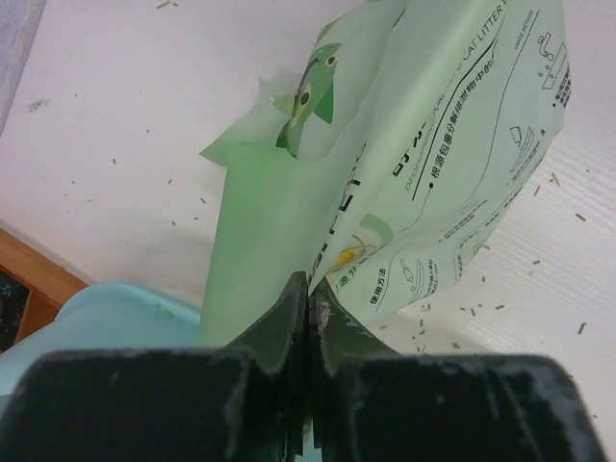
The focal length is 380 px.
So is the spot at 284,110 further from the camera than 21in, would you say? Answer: no
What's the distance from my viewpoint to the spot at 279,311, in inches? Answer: 4.0in
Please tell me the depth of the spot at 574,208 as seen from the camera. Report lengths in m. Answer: 0.276m
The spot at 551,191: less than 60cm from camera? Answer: yes
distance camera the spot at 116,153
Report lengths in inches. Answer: 15.4in
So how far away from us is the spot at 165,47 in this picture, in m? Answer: 0.364m
